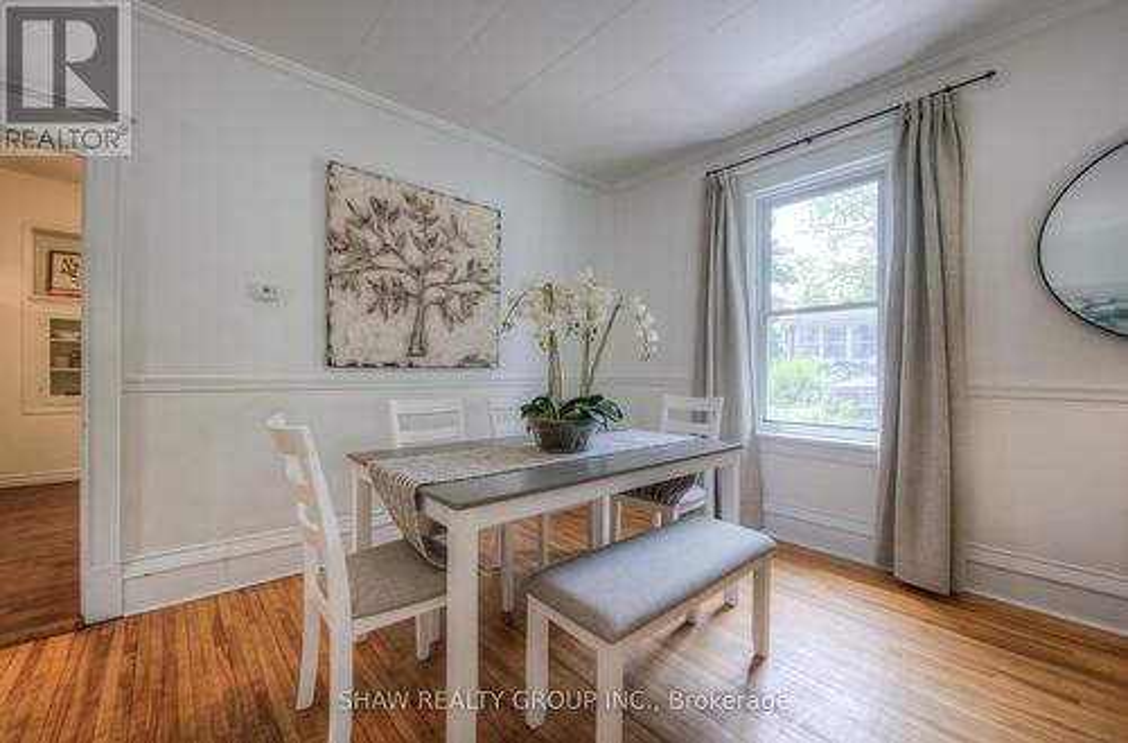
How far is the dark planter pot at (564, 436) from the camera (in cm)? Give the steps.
Endpoints: (530, 426), (598, 426)
Real span ≈ 26.7 cm
Apparent span = 598 - 530 = 68 px
Focal length ≈ 460 px
Distance = focal length * real span / apparent span = 460 * 26.7 / 68 = 180.6 cm
